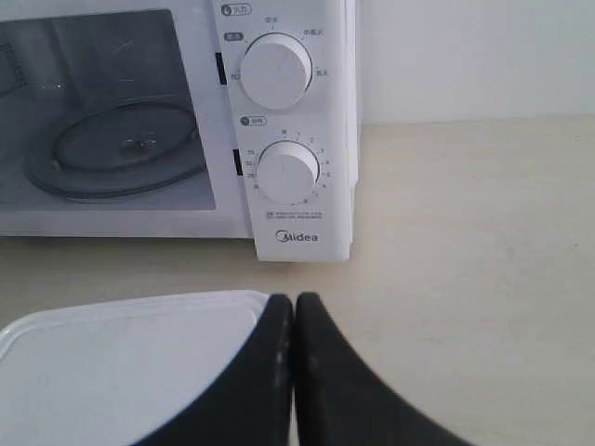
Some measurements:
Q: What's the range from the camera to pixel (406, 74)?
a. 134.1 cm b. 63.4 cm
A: b
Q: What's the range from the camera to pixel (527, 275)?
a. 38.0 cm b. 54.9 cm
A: a
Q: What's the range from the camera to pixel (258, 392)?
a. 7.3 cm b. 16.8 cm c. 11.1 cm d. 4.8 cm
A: a
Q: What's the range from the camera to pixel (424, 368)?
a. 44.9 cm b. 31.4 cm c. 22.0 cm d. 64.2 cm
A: b
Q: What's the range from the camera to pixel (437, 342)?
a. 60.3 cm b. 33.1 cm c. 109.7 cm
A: b
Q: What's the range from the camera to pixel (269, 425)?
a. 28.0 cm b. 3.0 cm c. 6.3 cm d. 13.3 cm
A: c
